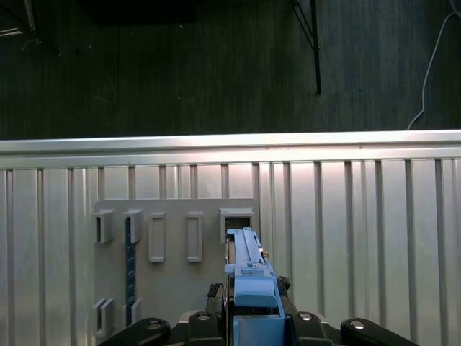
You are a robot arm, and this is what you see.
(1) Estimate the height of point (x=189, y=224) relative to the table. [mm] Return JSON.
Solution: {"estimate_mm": 15}
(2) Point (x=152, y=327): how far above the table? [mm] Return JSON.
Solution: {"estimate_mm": 258}
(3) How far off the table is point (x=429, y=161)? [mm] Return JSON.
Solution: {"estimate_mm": 0}
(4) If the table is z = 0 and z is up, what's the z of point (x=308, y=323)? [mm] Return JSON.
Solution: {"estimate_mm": 255}
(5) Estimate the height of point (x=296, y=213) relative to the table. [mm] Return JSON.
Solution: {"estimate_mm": 0}
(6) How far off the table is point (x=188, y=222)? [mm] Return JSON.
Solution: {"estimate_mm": 16}
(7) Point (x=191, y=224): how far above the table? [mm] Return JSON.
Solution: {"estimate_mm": 15}
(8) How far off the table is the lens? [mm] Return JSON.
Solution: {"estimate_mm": 365}
